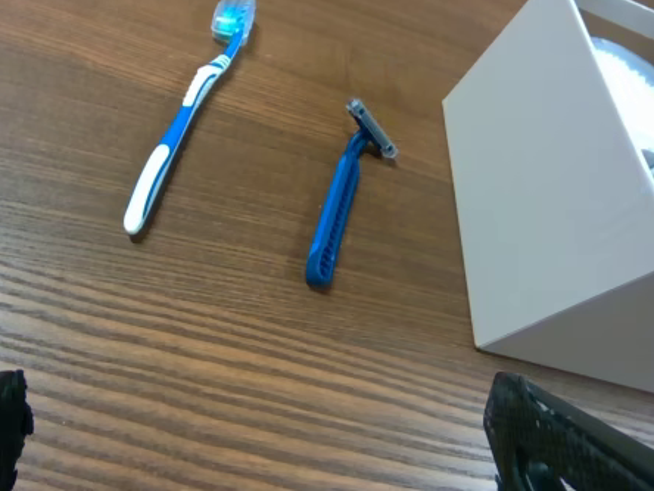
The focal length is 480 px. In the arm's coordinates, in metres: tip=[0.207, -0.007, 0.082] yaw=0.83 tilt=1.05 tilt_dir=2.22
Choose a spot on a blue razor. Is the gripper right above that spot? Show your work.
Blue razor: at (329, 232)
Where the gripper would land: (176, 455)
Gap right in the picture ~ 0.063 m
Gap up in the picture ~ 0.101 m
Picture right, in the arm's axes = (cos(yaw), sin(yaw)) = (cos(0.83), sin(0.83)) = (0.675, 0.738)
Picture up, in the arm's axes = (-sin(yaw), cos(yaw)) = (-0.738, 0.675)
Move = gap right * picture right + gap up * picture up = 0.063 * (0.675, 0.738) + 0.101 * (-0.738, 0.675) = (-0.032, 0.115) m
Target = tip + move = (0.207, -0.007) + (-0.032, 0.115) = (0.175, 0.108) m
Distance to move = sqrt((-0.032)**2 + 0.115**2) = 0.119 m
Lined up (within 0.02 m)? 0.119 >= 0.02, so no
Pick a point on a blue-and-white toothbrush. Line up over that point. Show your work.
Blue-and-white toothbrush: at (234, 12)
Where the gripper would land: (176, 455)
Gap right in the picture ~ 0.009 m
Gap up in the picture ~ 0.251 m
Picture right, in the arm's axes = (cos(yaw), sin(yaw)) = (cos(0.83), sin(0.83)) = (0.675, 0.738)
Picture up, in the arm's axes = (-sin(yaw), cos(yaw)) = (-0.738, 0.675)
Move = gap right * picture right + gap up * picture up = 0.009 * (0.675, 0.738) + 0.251 * (-0.738, 0.675) = (-0.179, 0.176) m
Target = tip + move = (0.207, -0.007) + (-0.179, 0.176) = (0.028, 0.169) m
Distance to move = sqrt((-0.179)**2 + 0.176**2) = 0.251 m
Already lined up (within 0.02 m)? 0.251 >= 0.02, so no
